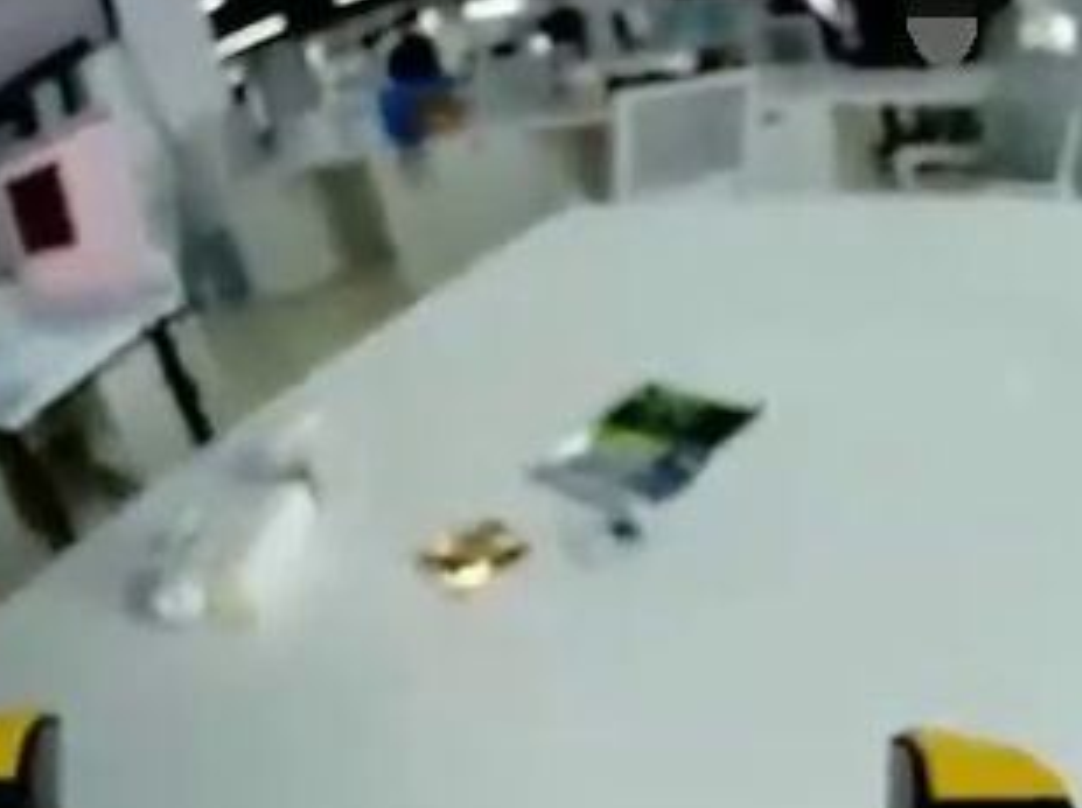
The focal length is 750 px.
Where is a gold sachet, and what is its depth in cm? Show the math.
Location: (470, 554)
Edge pixels: (436, 578), (511, 528)
Span in the image = sqrt((511 - 436)^2 + (578 - 528)^2) = 90 px
Actual span: about 6.2 cm
Distance = focal length * actual span / span in the image = 750 * 6.2 / 90 = 51.7 cm
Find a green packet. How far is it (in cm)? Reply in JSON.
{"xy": [642, 442], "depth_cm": 54.9}
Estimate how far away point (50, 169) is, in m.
0.81
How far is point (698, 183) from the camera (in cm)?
195.5
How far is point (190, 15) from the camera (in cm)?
421.2
